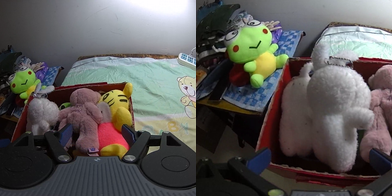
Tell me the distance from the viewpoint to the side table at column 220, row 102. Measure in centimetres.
48.0 cm
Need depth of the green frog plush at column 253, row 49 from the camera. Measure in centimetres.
39.8 cm
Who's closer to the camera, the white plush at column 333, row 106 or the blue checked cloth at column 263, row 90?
The white plush
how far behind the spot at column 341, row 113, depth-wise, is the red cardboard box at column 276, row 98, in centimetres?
7.6 cm
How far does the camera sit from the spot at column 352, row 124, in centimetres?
14.8 cm
